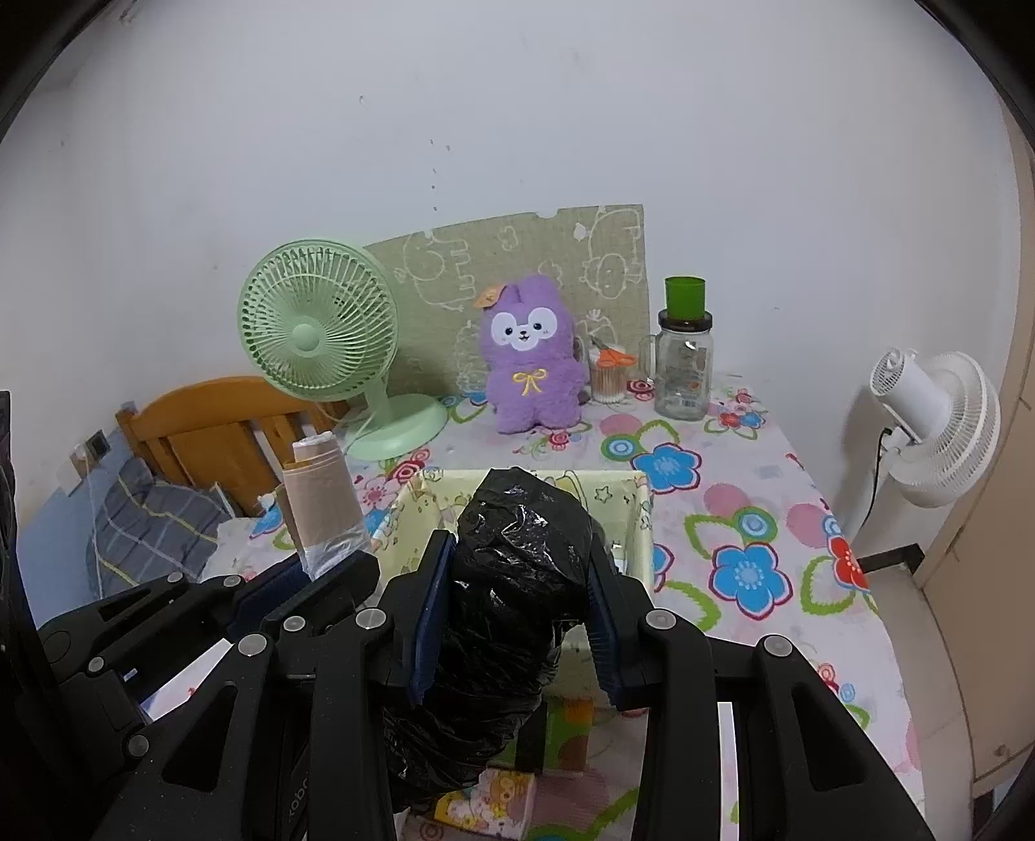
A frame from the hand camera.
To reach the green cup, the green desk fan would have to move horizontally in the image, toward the right.
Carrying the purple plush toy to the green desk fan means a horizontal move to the left in the frame.
